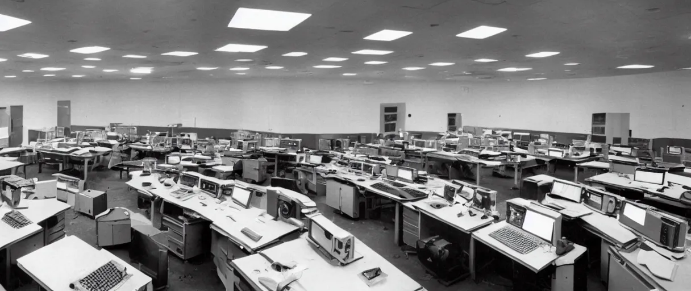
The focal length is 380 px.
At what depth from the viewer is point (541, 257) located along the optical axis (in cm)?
356

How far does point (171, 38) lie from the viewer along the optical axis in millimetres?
5980

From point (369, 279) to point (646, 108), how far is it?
1526 centimetres

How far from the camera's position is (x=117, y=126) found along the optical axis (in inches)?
574

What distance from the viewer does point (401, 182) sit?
21.4 feet

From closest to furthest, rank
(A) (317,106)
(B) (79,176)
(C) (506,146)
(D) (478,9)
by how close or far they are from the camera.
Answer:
(D) (478,9), (B) (79,176), (C) (506,146), (A) (317,106)

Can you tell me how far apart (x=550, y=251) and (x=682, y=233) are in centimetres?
113

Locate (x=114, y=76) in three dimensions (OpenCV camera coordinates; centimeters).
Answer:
(-917, -274, 1491)

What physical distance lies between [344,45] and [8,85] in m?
17.9

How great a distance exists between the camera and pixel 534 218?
3.99 metres

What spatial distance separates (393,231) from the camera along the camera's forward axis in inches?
245

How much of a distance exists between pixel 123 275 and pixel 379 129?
14.6 m

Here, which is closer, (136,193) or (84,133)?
(136,193)

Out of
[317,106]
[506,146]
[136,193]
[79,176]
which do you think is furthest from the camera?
[317,106]

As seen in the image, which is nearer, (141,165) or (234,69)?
(141,165)

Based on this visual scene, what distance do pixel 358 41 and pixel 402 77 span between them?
8.77 meters

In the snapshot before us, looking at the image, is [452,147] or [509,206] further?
[452,147]

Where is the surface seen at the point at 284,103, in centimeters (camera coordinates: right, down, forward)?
(-252, -176, 1563)

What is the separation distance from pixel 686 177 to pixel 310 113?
12.0 m

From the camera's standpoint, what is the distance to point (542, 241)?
387 centimetres

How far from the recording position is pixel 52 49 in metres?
7.21

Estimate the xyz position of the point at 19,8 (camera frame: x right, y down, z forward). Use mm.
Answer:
(-3539, -1481, 4070)

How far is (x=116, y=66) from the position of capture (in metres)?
10.8
